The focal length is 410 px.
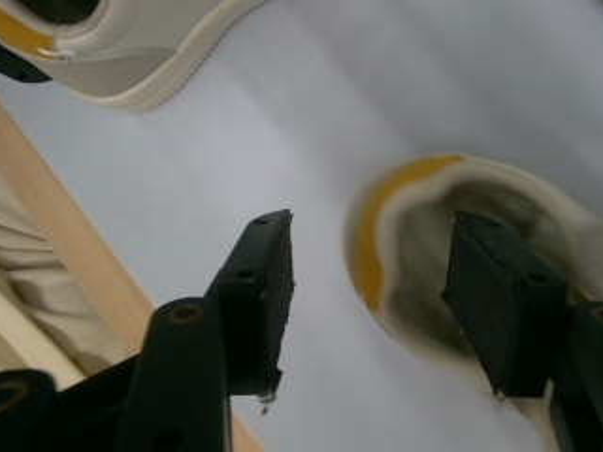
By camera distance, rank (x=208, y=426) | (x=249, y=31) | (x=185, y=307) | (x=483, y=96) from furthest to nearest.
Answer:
(x=249, y=31), (x=483, y=96), (x=185, y=307), (x=208, y=426)

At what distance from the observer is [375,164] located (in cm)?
16.6

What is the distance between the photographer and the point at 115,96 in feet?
0.555

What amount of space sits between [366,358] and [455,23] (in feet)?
0.460

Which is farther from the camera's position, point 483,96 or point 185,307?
point 483,96

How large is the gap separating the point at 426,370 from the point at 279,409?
67 mm

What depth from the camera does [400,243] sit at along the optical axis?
141 millimetres

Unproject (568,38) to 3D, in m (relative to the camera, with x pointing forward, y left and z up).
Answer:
(0.146, -0.100, 0.071)

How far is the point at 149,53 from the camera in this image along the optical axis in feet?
0.502

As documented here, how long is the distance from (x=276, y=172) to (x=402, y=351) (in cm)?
9.2

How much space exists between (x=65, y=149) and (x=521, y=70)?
8.07 inches

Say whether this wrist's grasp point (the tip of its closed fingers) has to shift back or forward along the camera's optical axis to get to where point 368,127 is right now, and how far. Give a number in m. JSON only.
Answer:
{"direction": "forward", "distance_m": 0.055}

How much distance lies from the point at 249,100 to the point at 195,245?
0.225ft

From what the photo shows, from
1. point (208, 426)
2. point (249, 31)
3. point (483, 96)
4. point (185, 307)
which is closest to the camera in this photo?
point (208, 426)

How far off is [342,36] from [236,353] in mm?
138

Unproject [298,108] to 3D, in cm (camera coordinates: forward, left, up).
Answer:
(17.3, 0.1, 5.0)

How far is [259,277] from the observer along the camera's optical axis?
0.253 feet

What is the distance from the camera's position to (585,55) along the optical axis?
145mm

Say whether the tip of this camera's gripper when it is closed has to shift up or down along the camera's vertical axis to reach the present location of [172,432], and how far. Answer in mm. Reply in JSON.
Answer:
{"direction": "down", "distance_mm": 19}

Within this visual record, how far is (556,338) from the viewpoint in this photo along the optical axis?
0.226 feet

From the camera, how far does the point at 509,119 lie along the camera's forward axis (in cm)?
15.3

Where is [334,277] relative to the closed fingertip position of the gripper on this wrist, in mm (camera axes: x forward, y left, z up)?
(61, 3, -15)

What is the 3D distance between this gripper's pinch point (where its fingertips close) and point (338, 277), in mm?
63

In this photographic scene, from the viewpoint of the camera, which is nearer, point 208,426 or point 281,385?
point 208,426

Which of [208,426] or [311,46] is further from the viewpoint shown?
[311,46]

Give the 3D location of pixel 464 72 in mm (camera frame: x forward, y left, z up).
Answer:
(156, -64, 60)

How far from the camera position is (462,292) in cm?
9.1
